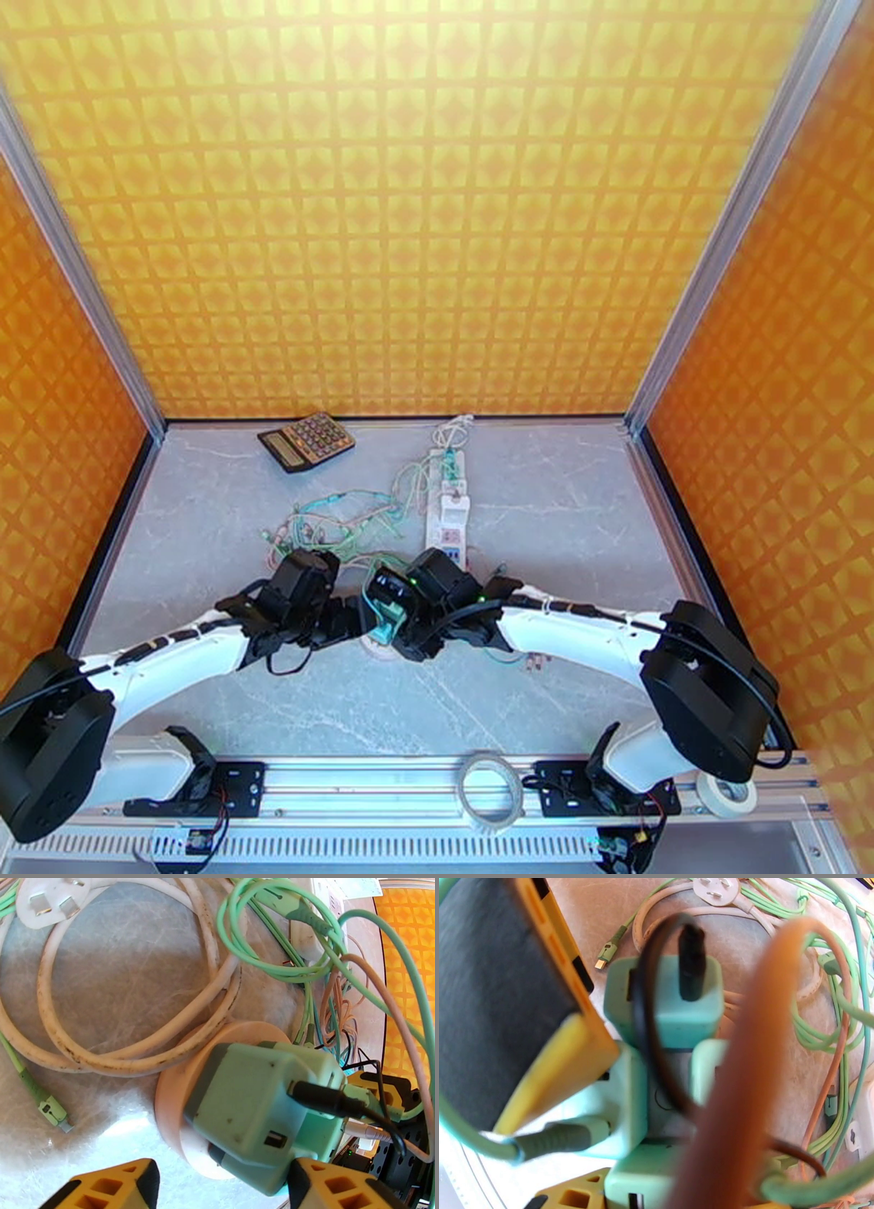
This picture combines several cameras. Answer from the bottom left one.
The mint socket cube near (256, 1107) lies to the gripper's right.
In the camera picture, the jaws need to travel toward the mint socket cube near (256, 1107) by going up.
